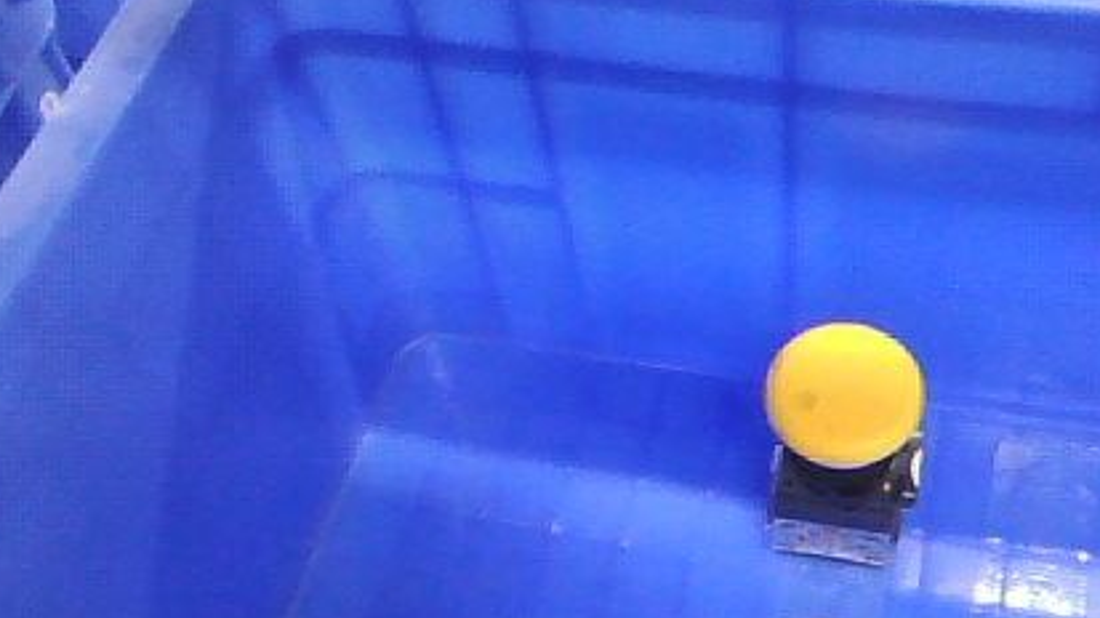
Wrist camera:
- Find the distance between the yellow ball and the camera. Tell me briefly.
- 12.1 inches, roughly.
